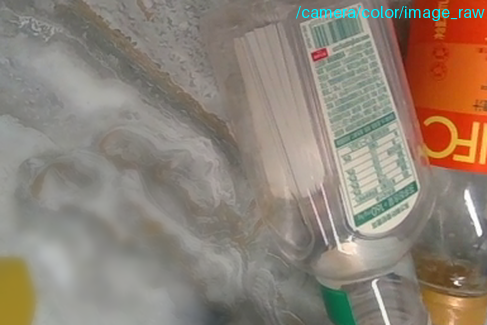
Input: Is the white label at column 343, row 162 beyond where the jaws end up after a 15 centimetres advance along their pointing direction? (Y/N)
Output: N
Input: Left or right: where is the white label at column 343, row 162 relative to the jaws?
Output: right
